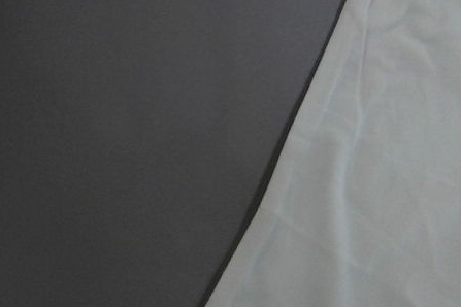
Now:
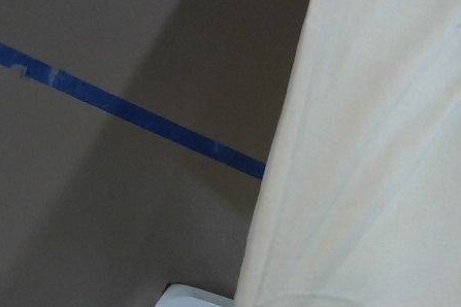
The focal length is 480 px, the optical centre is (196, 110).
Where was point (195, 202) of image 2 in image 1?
out of view
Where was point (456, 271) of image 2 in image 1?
out of view
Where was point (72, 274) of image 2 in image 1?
out of view
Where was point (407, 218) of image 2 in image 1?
out of view
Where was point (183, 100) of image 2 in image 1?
out of view
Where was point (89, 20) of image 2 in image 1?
[69, 297]
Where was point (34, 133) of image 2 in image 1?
out of view
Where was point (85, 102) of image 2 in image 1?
out of view
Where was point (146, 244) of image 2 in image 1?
out of view
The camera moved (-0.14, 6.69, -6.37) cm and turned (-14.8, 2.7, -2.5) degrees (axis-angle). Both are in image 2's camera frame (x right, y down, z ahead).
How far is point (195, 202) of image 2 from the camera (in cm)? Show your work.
Same point in image 1: out of view, so can't triangulate
Depth ≈ 28.0 cm
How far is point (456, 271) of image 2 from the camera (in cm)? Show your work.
Same point in image 1: out of view, so can't triangulate
Depth ≈ 29.4 cm
